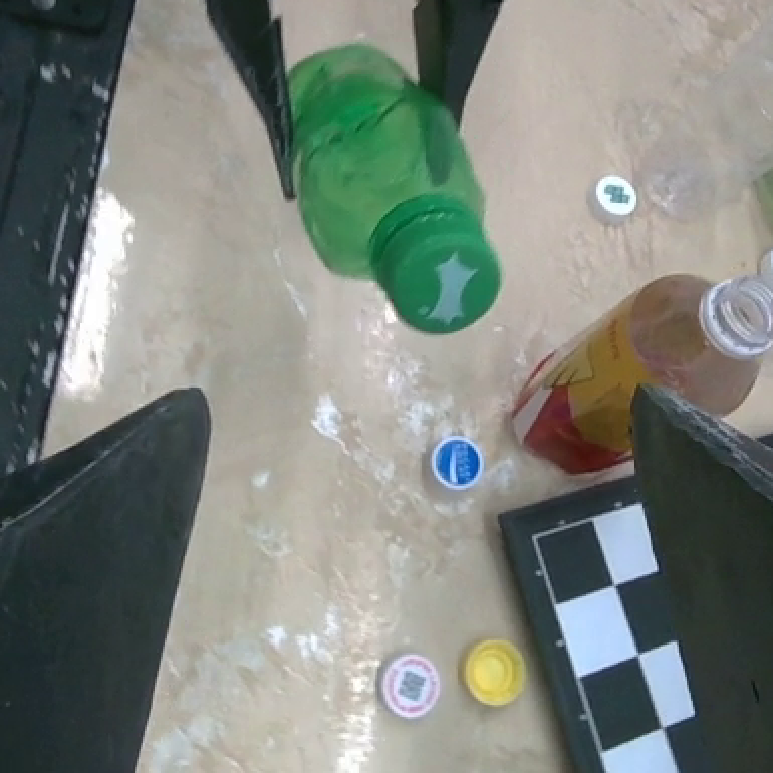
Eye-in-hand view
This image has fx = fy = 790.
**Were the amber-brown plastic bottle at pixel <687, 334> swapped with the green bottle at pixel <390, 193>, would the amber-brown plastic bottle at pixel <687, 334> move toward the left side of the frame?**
yes

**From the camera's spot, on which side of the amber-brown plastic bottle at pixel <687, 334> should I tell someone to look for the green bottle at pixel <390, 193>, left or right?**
left

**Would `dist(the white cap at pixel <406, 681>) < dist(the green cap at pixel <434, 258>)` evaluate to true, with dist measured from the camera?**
no

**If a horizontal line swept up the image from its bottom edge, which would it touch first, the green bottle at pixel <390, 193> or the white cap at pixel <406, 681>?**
the white cap

